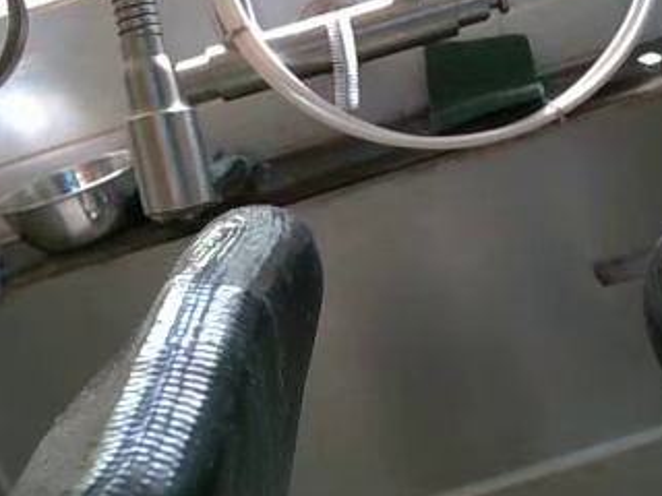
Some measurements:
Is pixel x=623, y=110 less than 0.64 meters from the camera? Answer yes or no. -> Yes
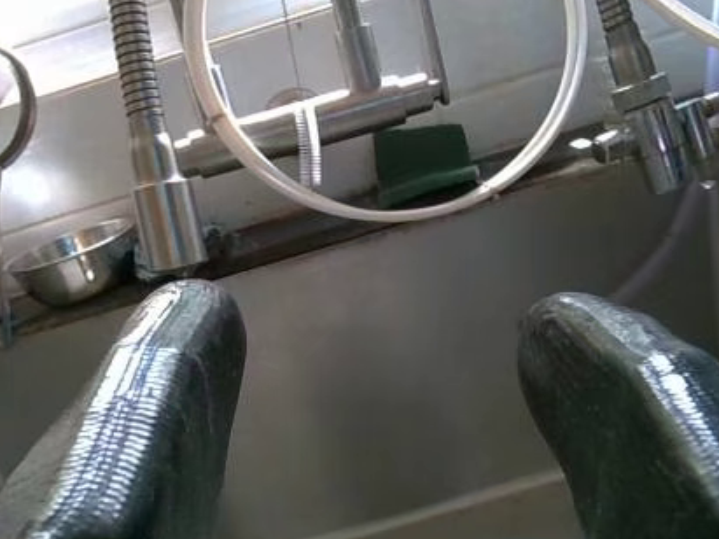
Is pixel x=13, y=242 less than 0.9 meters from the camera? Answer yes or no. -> Yes
